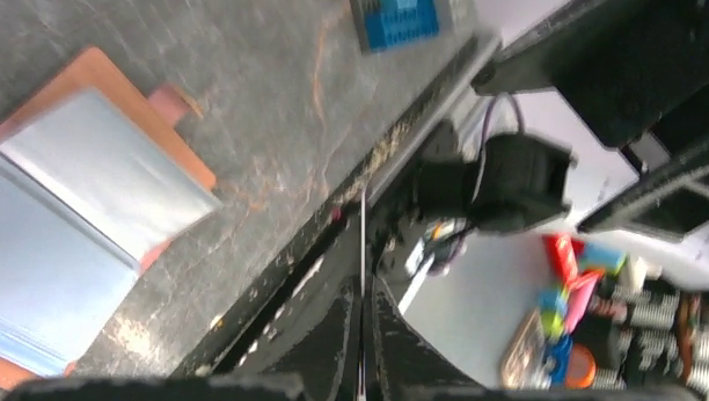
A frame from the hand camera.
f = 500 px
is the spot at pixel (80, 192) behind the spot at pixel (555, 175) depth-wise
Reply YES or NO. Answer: NO.
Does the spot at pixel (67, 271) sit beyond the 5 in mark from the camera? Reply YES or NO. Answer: YES.
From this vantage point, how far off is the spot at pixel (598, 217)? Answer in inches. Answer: About 5.8 in from the camera.
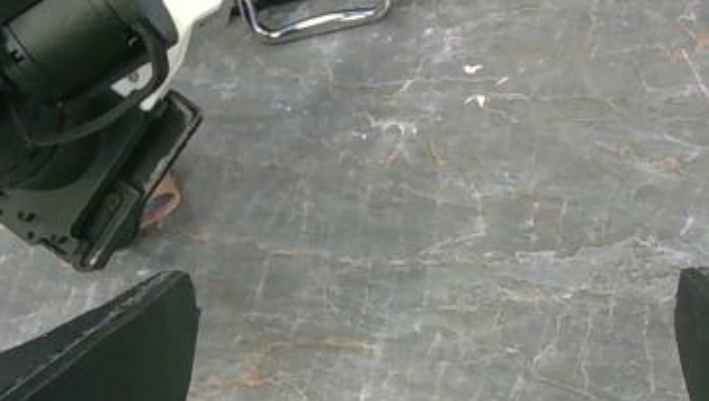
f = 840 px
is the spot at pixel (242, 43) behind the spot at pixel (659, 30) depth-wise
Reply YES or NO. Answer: YES.
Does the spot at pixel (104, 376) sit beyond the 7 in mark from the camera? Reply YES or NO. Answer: NO.
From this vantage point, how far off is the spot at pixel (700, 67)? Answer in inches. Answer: About 17.3 in from the camera.
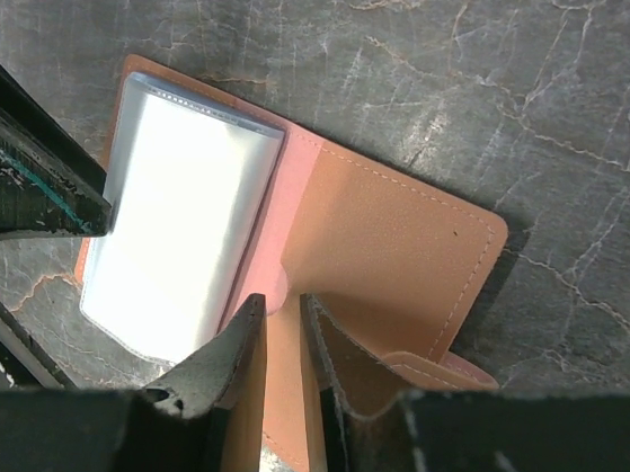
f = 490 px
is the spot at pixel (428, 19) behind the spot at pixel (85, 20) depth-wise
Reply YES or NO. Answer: NO.
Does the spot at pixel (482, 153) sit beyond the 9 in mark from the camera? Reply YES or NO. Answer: NO.
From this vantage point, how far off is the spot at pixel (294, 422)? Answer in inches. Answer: About 6.4 in from the camera.
